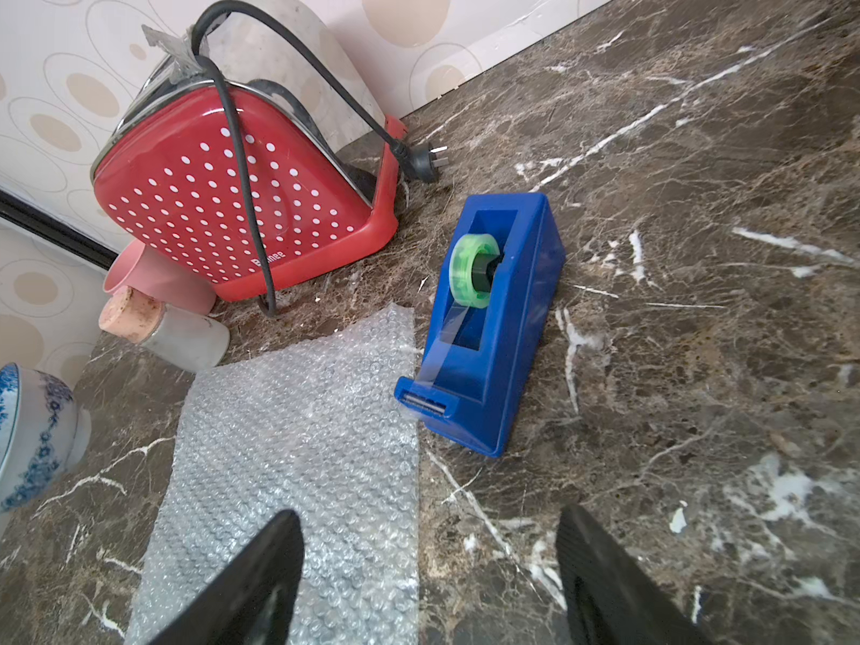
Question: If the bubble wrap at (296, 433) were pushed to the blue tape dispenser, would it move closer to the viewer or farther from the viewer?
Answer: closer

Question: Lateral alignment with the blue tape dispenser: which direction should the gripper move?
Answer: right

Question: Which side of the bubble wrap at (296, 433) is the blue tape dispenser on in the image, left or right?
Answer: right

